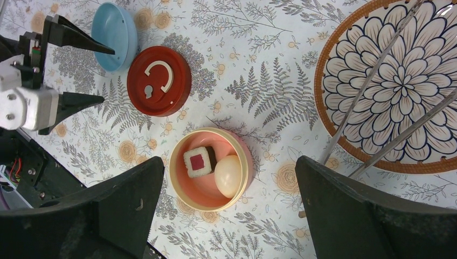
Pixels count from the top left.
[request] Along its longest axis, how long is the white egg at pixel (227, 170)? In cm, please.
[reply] 5.6 centimeters
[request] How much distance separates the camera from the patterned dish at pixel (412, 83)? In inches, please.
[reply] 10.8 inches
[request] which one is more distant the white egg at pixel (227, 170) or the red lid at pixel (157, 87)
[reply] the red lid
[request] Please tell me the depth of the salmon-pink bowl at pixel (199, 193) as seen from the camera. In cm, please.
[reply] 34.1 centimeters
